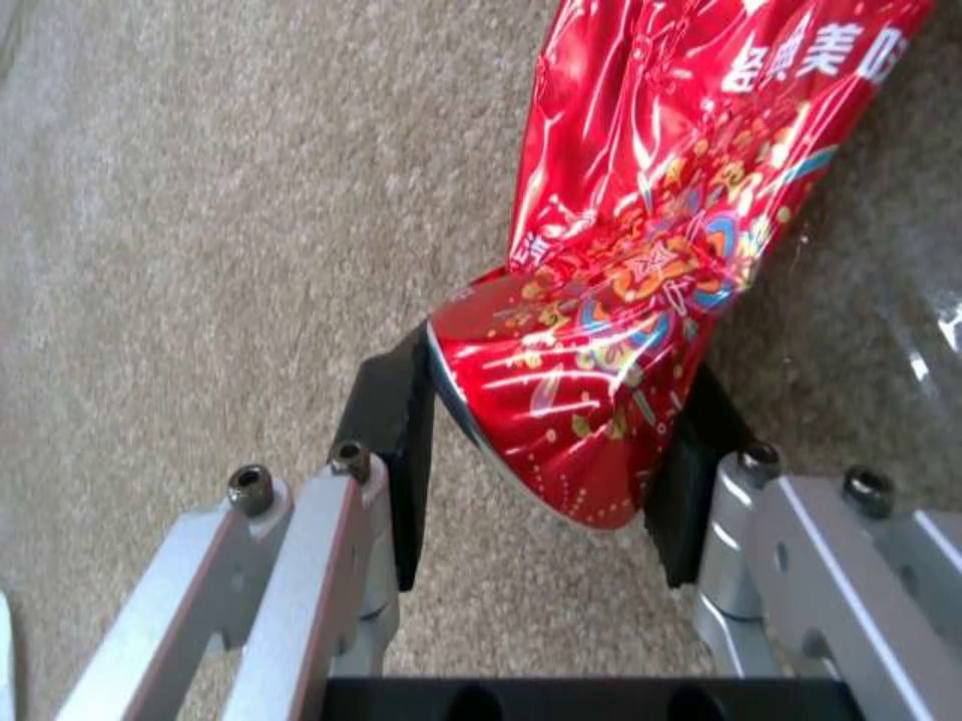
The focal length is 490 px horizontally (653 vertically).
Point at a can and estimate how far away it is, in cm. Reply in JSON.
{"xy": [581, 382], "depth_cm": 8.2}
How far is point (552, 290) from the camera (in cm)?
9.4
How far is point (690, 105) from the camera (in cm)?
9.5
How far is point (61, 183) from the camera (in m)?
0.355
